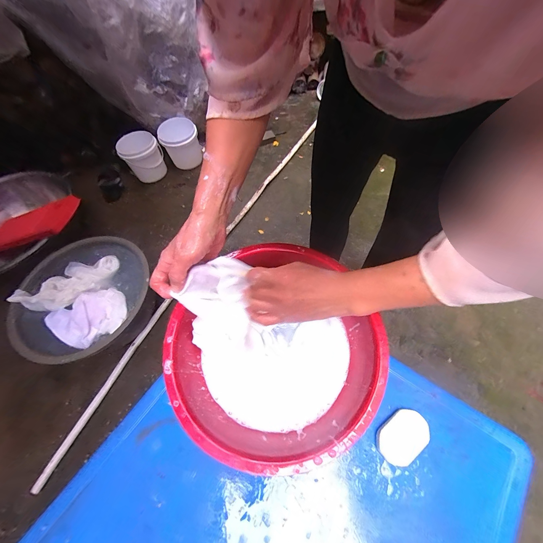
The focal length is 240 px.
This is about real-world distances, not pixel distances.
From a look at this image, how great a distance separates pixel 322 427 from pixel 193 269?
30.6 cm

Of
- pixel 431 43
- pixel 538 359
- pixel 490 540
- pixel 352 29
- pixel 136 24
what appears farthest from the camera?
pixel 136 24

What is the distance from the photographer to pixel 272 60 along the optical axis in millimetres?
288

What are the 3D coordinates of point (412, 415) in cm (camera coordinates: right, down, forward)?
(23.3, 23.7, 39.8)

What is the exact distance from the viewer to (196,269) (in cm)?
33.7

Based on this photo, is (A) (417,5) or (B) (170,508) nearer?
(A) (417,5)

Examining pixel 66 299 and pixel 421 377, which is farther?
pixel 66 299

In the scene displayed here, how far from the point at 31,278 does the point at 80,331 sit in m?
0.309

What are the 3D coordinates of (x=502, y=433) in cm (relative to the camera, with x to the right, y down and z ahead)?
(37.6, 26.3, 39.1)

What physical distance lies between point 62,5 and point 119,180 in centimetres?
65.7

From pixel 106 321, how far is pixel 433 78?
1.038m

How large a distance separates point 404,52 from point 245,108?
194 millimetres

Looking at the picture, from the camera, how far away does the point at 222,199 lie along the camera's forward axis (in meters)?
0.342

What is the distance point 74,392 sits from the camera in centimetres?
87.9

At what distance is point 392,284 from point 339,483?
0.339 metres

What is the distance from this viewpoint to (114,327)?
0.849m

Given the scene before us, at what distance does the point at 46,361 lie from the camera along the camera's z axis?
783mm

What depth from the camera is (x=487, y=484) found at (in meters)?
0.366

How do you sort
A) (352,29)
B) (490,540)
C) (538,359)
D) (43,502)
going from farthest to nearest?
(538,359)
(43,502)
(490,540)
(352,29)

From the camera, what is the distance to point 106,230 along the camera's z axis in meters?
1.243

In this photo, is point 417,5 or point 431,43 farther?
point 417,5

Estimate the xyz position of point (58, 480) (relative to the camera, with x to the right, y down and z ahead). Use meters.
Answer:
(-0.674, 0.663, 0.764)

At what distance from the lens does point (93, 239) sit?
3.336 ft
